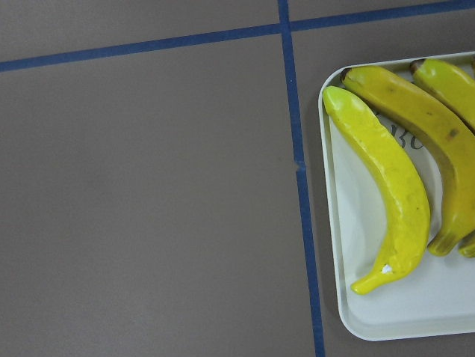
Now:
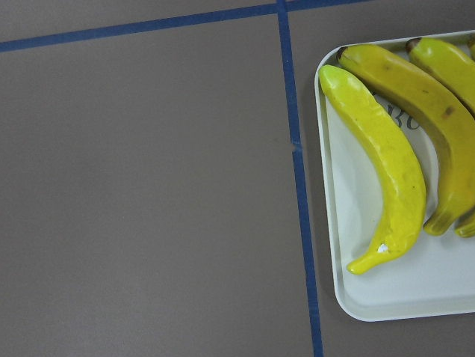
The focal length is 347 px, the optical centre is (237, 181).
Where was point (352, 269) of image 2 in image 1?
[356, 289]
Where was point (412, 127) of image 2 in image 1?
[416, 147]
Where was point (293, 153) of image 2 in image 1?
[297, 172]
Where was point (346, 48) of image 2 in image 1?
[350, 69]
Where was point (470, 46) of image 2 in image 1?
[473, 68]
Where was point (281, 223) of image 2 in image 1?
[285, 242]
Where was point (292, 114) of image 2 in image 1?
[296, 134]
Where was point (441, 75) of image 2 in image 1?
[445, 97]
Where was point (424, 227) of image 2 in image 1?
[428, 248]
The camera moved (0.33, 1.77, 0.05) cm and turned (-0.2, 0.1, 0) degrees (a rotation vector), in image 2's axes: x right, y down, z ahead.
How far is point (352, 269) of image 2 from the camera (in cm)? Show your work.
Same point in image 1: (356, 289)
Lens distortion: small
Without the rotation = (356, 289) rotated by (0.2, -0.1, 0) degrees = (355, 288)
Disparity in y = 288 - 269 = 19 px
Pixels from centre = 288 - 181 = 107 px
Depth = (focal length · move down - pixels from centre · move ahead) / disparity = (347 · 1.77 - 107 · 0.05) / 19 = (614.19 - 5.35) / 19 = 608.84 / 19 = 32.0 cm
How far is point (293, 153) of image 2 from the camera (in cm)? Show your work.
Same point in image 1: (297, 172)
Lens distortion: small
Without the rotation = (297, 172) rotated by (0.2, -0.1, 0) degrees = (296, 171)
Disparity in y = 171 - 153 = 18 px
Pixels from centre = 171 - 181 = -10 px
Depth = (focal length · move down - pixels from centre · move ahead) / disparity = (347 · 1.77 - (-10) · 0.05) / 18 = (614.19 - (-0.5)) / 18 = 614.69 / 18 = 34.1 cm
